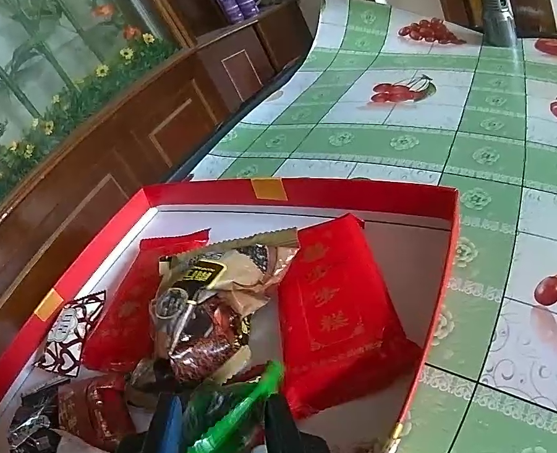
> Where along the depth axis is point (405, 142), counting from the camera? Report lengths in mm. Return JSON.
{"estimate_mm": 291}
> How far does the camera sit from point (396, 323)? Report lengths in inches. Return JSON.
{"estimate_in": 6.1}
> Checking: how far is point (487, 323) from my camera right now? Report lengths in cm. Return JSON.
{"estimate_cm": 15.7}
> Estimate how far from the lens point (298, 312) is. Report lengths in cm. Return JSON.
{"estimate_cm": 17.5}
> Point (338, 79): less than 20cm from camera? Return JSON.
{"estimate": false}
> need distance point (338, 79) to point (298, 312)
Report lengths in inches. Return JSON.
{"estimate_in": 13.9}
